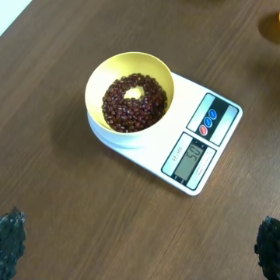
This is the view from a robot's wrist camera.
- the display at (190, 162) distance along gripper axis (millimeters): 236
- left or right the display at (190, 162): right
